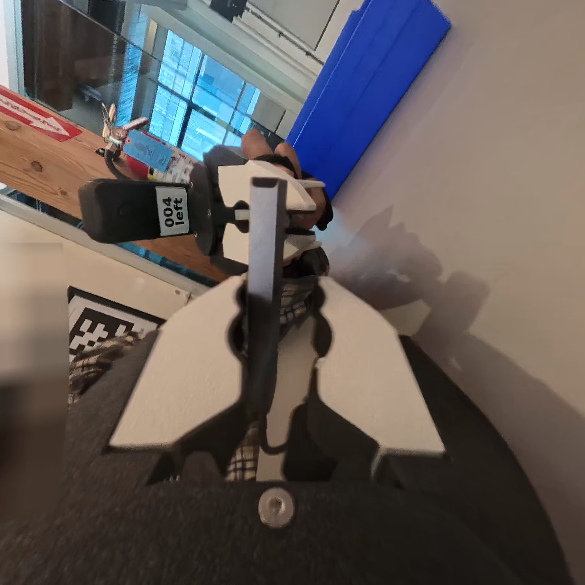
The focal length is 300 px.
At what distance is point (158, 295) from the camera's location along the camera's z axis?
230.4cm

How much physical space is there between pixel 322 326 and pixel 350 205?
1.215 feet

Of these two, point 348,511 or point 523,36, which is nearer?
point 348,511

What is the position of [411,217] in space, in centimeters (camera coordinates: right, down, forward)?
(10.9, -6.9, 28.5)

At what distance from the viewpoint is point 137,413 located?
2.58 inches

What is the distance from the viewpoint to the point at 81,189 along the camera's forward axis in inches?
8.02

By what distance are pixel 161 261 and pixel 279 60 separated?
3235 mm

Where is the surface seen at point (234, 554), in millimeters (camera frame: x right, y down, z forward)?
(-9, 39, 42)

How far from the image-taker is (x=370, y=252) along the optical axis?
1.062 feet

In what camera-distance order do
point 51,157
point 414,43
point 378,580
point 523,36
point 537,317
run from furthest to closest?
point 51,157 → point 414,43 → point 523,36 → point 537,317 → point 378,580

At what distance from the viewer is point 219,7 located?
272.7 cm

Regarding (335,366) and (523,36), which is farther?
(523,36)

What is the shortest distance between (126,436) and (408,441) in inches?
2.36

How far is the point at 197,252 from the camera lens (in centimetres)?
87.1

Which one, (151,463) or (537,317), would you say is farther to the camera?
(537,317)

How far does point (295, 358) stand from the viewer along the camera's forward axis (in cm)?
37.8

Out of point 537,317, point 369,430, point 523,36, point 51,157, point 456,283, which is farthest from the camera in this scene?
point 51,157

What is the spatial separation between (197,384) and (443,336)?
169 mm

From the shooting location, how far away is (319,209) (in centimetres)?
25.7

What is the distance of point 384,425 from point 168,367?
0.056 metres

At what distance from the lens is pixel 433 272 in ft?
0.742

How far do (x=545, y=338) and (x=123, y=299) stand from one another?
241.4 cm

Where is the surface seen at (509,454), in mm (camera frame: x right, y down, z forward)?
(45, 34, 63)
